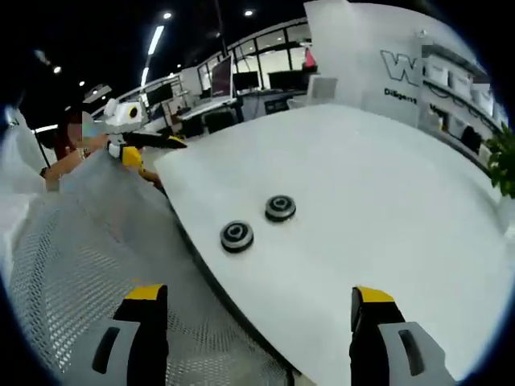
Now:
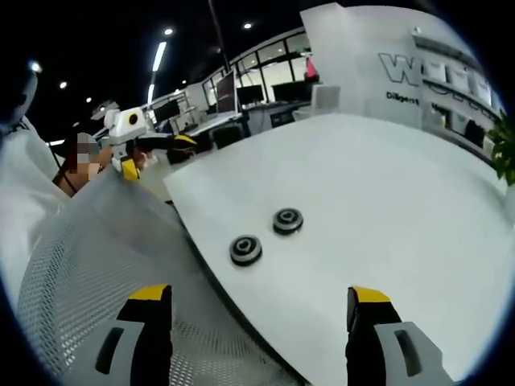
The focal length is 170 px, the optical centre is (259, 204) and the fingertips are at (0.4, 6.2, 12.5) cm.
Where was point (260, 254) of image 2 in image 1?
[252, 240]
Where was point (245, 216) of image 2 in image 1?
[237, 202]
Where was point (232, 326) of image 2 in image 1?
[221, 315]
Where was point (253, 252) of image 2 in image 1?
[244, 239]
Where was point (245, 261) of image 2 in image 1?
[236, 248]
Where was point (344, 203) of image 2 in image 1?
[338, 194]
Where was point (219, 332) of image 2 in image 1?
[208, 322]
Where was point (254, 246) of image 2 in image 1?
[246, 232]
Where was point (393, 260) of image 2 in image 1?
[390, 256]
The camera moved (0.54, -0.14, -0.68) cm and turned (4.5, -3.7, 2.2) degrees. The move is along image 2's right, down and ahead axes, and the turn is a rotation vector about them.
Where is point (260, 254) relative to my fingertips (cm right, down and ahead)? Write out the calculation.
In image 1: (252, 240)
Lens distortion: small
With the camera's turn undone = (252, 240) rotated by (-4.5, 3.7, -2.2) degrees = (265, 254)
Shift in x = 265 - 260 = 5 px, too small to triangulate
Depth by eye ≈ 21.1 cm
Right of the camera = (x - centre x) × depth / focal length = (260 - 259) × 21.1 / 170 = 0.1 cm
Down from the camera = (y - centre y) × depth / focal length = (254 - 204) × 21.1 / 170 = 6.2 cm
From the fingertips = (right, down, depth) - fingertips = (0.1, 6.2, 21.1) - (0.4, 6.2, 12.5) = (-0.3, 0.0, 8.6) cm
Between the fingers? no
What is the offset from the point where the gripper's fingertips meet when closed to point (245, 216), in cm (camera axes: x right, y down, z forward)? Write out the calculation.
In image 1: (237, 202)
Lens distortion: small
With the camera's turn undone = (237, 202) rotated by (-4.5, 3.7, -2.2) degrees = (248, 216)
Shift in x = 248 - 245 = 3 px, too small to triangulate
Depth by eye ≈ 29.0 cm
Right of the camera = (x - centre x) × depth / focal length = (245 - 259) × 29.0 / 170 = -2.4 cm
Down from the camera = (y - centre y) × depth / focal length = (216 - 204) × 29.0 / 170 = 2.0 cm
From the fingertips = (right, down, depth) - fingertips = (-2.4, 2.0, 29.0) - (0.4, 6.2, 12.5) = (-2.8, -4.2, 16.5) cm
Between the fingers? no
